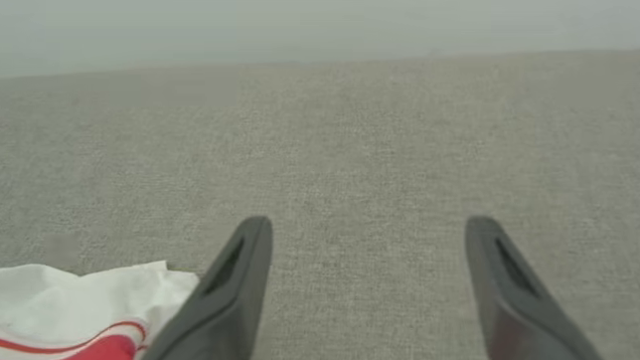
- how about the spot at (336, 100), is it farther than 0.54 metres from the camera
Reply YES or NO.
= NO
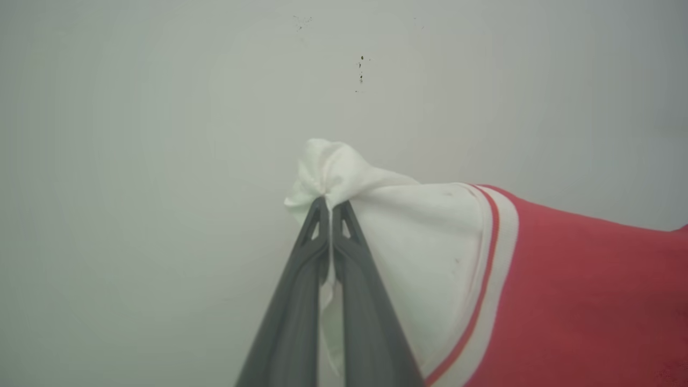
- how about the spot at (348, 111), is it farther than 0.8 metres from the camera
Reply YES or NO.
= NO
